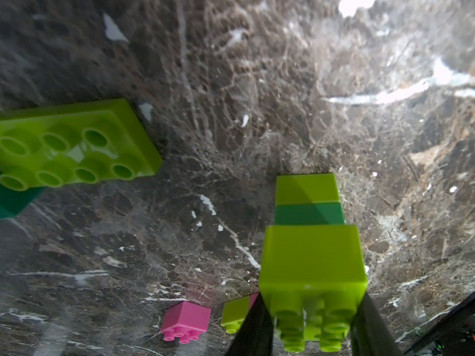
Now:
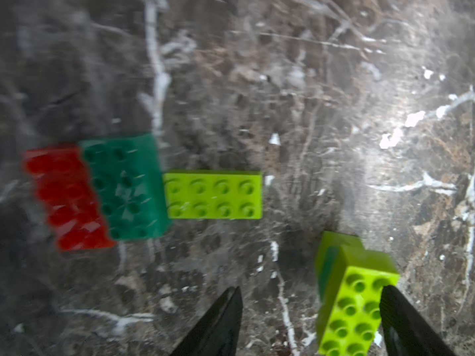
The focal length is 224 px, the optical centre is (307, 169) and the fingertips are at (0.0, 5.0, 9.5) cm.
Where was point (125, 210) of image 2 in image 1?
out of view
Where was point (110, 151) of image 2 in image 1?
out of view
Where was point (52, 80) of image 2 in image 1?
out of view
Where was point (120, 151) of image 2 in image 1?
out of view
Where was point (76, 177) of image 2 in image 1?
out of view
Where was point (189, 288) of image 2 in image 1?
[127, 247]
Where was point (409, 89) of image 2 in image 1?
out of view
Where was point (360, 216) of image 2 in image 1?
[320, 150]
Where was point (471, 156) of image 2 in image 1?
out of view
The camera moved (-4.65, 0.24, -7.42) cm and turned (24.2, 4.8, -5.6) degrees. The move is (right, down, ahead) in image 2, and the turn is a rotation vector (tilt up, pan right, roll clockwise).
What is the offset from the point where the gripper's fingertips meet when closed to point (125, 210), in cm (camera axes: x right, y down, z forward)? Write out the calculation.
Match in image 1: out of view, so can't triangulate
Depth by eye ≈ 14.1 cm
Right of the camera ≈ -11.5 cm
Down from the camera ≈ 2.4 cm
Offset = (right, down, depth) - fingertips = (-11.5, 2.4, 14.1) - (0.0, 5.0, 9.5) = (-11.5, -2.6, 4.6) cm
Between the fingers? no
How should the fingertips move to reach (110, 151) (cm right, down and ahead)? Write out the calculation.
Match in image 1: out of view, so can't triangulate
Depth by eye ≈ 13.1 cm
Right of the camera = (x - centre x) · depth / focal length = (110 - 307) · 13.1 / 224 = -11.5 cm
Down from the camera = (y - centre y) · depth / focal length = (151 - 169) · 13.1 / 224 = -1.1 cm
Offset = (right, down, depth) - fingertips = (-11.5, -1.1, 13.1) - (0.0, 5.0, 9.5) = (-11.5, -6.1, 3.6) cm
Between the fingers? no
